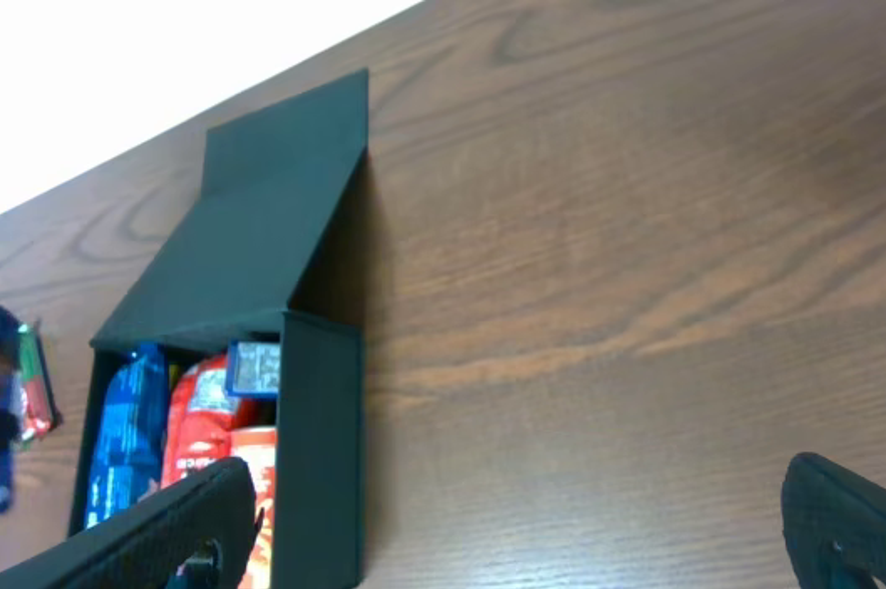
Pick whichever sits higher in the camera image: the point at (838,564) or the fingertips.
the fingertips
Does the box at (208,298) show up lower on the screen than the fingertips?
no
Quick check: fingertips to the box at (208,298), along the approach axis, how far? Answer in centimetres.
28.5cm
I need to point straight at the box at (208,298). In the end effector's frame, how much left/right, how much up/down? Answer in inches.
left 8.7in, down 3.6in
